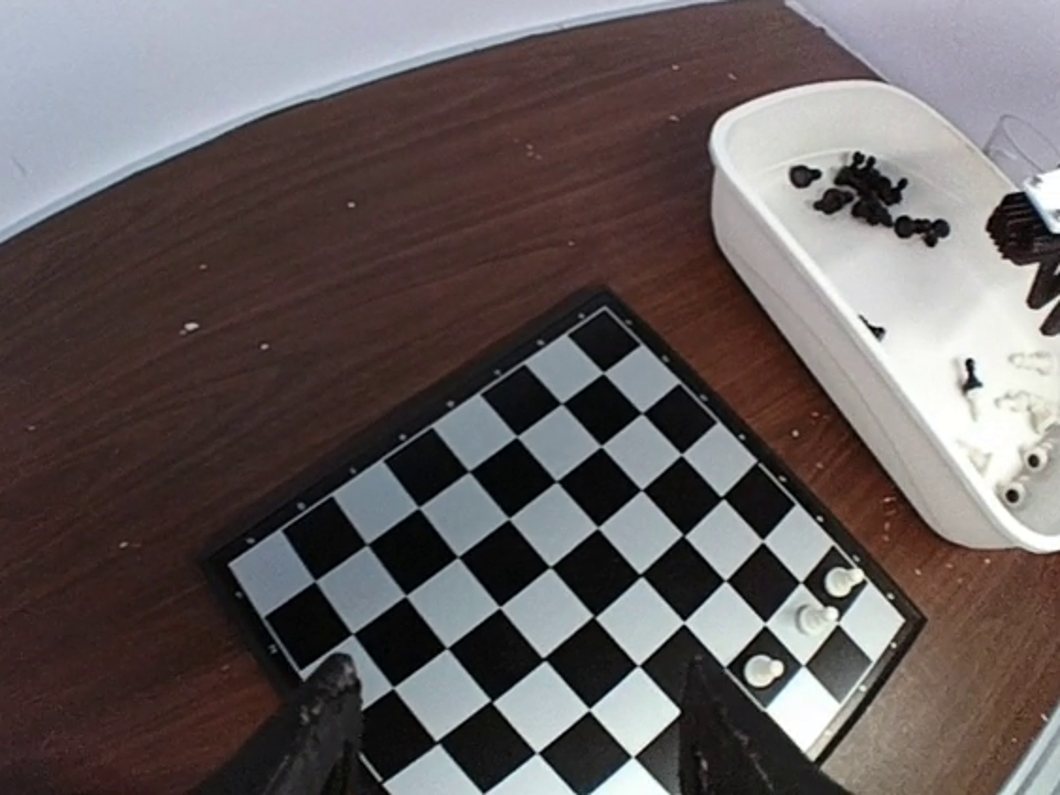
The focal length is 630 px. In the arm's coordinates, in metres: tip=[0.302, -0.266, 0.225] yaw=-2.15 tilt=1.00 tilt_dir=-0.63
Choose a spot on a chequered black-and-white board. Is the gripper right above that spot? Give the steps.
Chequered black-and-white board: pixel (522, 564)
Going straight down, the gripper lands at: (488, 711)
Gap right in the image ~ 0.016 m
Gap up in the image ~ 0.071 m
Image right, in the arm's axes = (cos(yaw), sin(yaw)) = (cos(-2.15), sin(-2.15)) = (-0.547, -0.837)
Image up, in the arm's axes = (-sin(yaw), cos(yaw)) = (0.837, -0.547)
Move = gap right * image right + gap up * image up = 0.016 * (-0.547, -0.837) + 0.071 * (0.837, -0.547) = (0.051, -0.052) m
Target = tip + move = (0.302, -0.266) + (0.051, -0.052) = (0.353, -0.318) m
Length of the move = sqrt(0.051**2 + (-0.052)**2) = 0.073 m
Lined up (within 0.02 m)? 0.073 >= 0.02, so no
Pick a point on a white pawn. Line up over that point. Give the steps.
White pawn: pixel (759, 671)
Going straight down, the gripper lands at: (488, 711)
Gap right in the image ~ 0.132 m
Gap up in the image ~ 0.014 m
Image right, in the arm's axes = (cos(yaw), sin(yaw)) = (cos(-2.15), sin(-2.15)) = (-0.547, -0.837)
Image up, in the arm's axes = (-sin(yaw), cos(yaw)) = (0.837, -0.547)
Move = gap right * image right + gap up * image up = 0.132 * (-0.547, -0.837) + 0.014 * (0.837, -0.547) = (-0.060, -0.118) m
Target = tip + move = (0.302, -0.266) + (-0.060, -0.118) = (0.242, -0.384) m
Length of the move = sqrt((-0.060)**2 + (-0.118)**2) = 0.132 m
Lined up already (within 0.02 m)? 0.132 >= 0.02, so no
